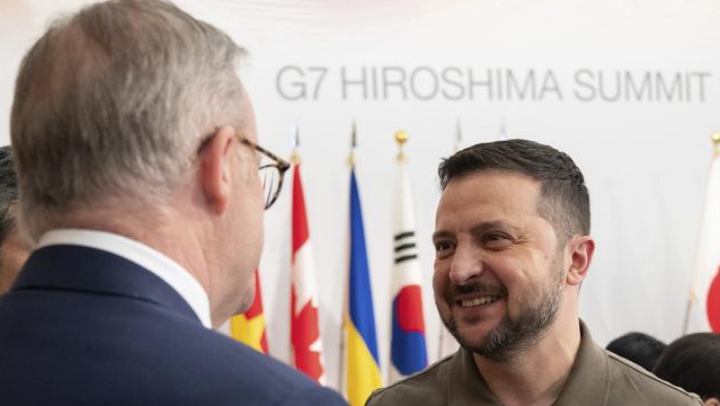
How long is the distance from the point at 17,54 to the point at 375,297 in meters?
2.24

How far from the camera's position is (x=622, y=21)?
6536 millimetres

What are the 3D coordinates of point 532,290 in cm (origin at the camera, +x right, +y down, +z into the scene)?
(38, 19, 247)

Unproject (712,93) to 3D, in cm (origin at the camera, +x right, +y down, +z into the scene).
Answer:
(208, -65, 664)

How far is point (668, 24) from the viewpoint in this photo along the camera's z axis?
6.64 meters

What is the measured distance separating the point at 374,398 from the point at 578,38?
4.31 metres

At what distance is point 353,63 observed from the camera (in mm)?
6183

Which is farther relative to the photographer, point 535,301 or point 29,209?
point 535,301

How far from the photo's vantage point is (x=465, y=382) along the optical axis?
8.27ft

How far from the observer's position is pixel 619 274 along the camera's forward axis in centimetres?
644

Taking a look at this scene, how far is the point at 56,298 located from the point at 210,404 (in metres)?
0.25

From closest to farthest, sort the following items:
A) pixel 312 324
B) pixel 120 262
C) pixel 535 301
pixel 120 262 < pixel 535 301 < pixel 312 324

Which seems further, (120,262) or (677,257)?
(677,257)

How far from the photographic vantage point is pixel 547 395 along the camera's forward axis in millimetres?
2482

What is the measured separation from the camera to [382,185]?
6.12 metres

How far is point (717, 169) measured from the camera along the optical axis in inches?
244

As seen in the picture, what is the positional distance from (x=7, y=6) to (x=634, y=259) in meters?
3.69

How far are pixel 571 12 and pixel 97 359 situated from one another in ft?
18.6

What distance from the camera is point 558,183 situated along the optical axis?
103 inches

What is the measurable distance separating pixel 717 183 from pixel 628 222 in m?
0.56

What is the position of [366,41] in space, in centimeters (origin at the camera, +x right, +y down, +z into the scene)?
(4, -89, 623)

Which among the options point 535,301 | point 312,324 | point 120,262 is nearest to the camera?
point 120,262

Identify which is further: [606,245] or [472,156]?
[606,245]
